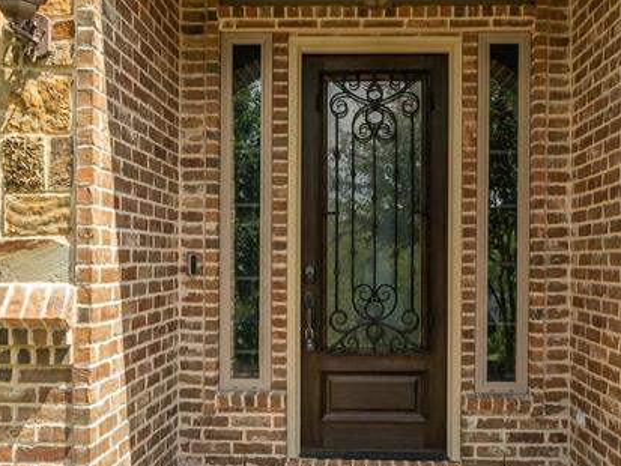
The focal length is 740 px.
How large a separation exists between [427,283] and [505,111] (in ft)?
3.67

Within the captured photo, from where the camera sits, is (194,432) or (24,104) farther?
(194,432)

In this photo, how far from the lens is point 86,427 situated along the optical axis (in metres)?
3.08

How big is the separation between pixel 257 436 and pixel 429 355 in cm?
113

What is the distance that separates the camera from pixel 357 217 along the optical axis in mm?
4446

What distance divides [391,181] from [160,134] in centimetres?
137

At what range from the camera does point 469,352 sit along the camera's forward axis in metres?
4.33

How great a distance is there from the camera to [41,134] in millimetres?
3160

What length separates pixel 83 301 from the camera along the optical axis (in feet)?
10.2

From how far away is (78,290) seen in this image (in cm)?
312

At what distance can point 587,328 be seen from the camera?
3968mm

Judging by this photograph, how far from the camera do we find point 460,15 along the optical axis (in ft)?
14.3

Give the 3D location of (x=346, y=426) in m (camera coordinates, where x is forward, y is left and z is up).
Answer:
(4.40, -0.22, -1.17)

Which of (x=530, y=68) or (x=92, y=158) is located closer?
(x=92, y=158)

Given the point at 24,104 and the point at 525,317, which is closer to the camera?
the point at 24,104

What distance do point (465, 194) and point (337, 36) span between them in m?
1.20

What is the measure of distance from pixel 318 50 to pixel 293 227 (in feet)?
3.48

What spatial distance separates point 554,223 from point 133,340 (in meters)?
2.45

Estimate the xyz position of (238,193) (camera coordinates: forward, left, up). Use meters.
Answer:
(4.50, 0.43, 0.23)

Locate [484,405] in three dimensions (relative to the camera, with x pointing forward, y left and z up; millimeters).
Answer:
(4255, -1029, -1013)

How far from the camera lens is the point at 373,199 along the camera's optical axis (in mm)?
4442
